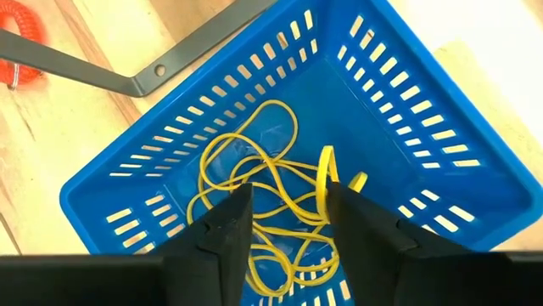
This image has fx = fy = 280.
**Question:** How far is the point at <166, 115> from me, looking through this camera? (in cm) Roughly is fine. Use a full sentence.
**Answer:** The z-distance from the camera to the point at <166, 115> is 11cm.

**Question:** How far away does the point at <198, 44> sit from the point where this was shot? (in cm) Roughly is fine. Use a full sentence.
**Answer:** The camera sees the point at <198, 44> at a depth of 17cm.

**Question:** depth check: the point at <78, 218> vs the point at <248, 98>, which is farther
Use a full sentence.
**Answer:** Of the point at <78, 218> and the point at <248, 98>, the one farther from the camera is the point at <248, 98>.

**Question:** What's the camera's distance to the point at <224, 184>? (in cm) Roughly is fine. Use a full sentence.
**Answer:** The point at <224, 184> is at a depth of 16cm.

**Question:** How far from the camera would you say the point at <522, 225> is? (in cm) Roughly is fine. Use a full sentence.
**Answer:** The point at <522, 225> has a depth from the camera of 9cm.

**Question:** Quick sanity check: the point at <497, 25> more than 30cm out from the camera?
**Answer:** No.

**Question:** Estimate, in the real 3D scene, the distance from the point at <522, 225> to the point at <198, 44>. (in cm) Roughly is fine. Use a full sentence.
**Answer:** distance from the point at <522, 225> to the point at <198, 44> is roughly 17cm

